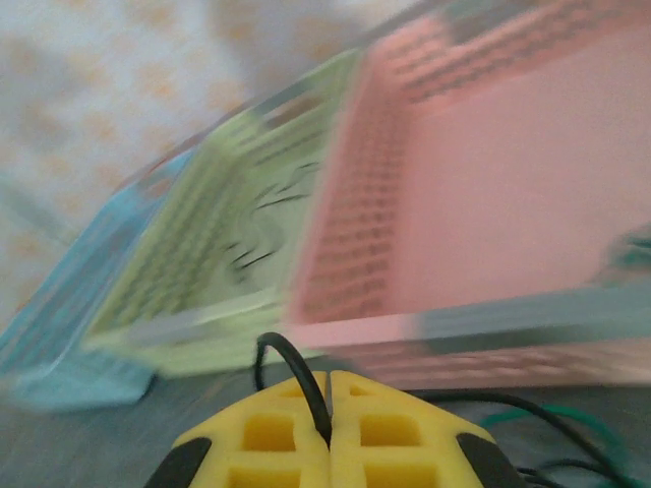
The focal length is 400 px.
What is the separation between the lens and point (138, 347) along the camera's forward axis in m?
0.259

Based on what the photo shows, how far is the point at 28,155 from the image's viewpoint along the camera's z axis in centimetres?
64.6

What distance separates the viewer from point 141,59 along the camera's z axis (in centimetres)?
48.7

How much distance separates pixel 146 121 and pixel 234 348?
1.386 ft

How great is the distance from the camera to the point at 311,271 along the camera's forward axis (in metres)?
0.200

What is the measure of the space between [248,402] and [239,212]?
415 millimetres

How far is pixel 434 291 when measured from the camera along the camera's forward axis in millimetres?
245

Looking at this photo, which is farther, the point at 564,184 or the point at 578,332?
the point at 564,184

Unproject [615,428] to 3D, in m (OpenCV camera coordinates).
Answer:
(0.113, 0.074, 0.156)

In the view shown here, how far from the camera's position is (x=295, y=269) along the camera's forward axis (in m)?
0.200

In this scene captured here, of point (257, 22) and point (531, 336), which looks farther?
point (257, 22)

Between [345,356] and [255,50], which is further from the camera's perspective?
[255,50]

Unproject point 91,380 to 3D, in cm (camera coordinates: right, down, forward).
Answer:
(-19.3, 11.3, 31.8)

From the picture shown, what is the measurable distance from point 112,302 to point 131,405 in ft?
0.339

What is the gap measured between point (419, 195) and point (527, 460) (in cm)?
19.4

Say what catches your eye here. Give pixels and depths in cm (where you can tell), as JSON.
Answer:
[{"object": "pink basket", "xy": [488, 173], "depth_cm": 28.2}, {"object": "black cable", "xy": [301, 370]}]

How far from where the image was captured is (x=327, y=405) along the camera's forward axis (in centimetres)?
7.4

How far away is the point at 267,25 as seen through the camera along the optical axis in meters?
0.434
